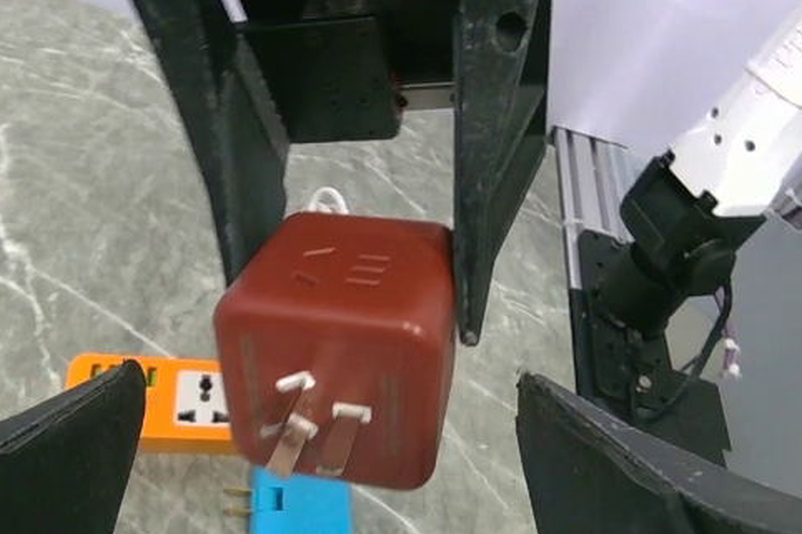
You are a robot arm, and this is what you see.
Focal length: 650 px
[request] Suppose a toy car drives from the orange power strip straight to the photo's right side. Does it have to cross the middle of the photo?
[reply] yes
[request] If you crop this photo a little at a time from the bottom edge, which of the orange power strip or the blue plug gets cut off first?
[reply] the blue plug
